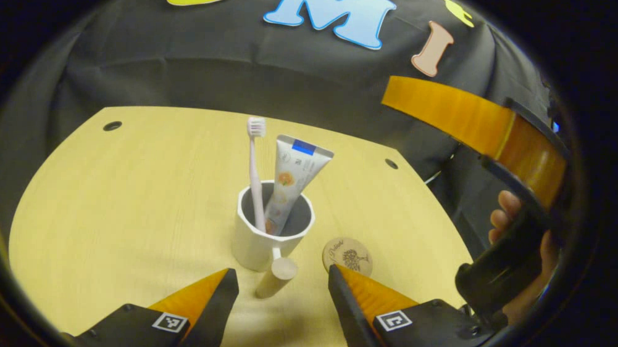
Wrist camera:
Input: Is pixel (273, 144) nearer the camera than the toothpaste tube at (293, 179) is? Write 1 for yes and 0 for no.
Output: 0
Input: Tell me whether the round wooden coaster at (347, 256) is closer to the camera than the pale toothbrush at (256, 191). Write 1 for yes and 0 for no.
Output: 0
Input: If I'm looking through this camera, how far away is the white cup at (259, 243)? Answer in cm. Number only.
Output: 18.1
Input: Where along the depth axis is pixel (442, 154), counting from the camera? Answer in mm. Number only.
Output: 826
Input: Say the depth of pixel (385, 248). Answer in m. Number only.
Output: 0.361
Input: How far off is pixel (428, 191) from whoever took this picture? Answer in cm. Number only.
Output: 67.8
